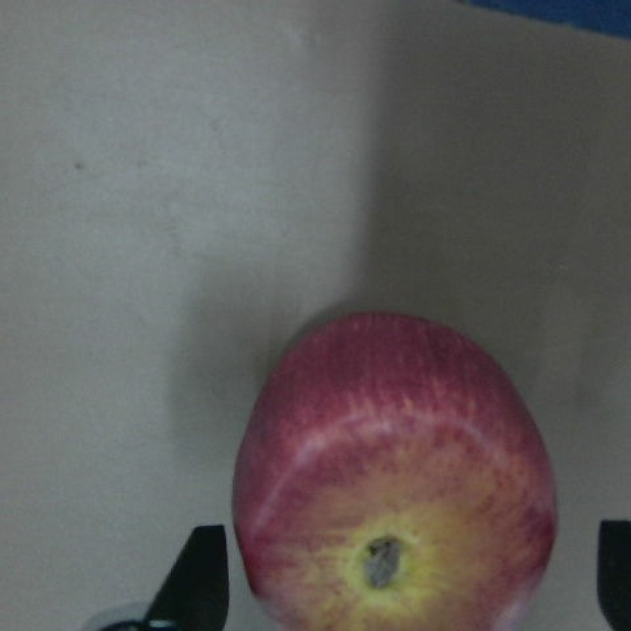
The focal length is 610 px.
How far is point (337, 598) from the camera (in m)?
0.131
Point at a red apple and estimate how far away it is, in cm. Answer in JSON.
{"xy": [393, 506], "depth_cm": 12.6}
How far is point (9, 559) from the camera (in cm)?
18.0
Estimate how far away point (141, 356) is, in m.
0.165
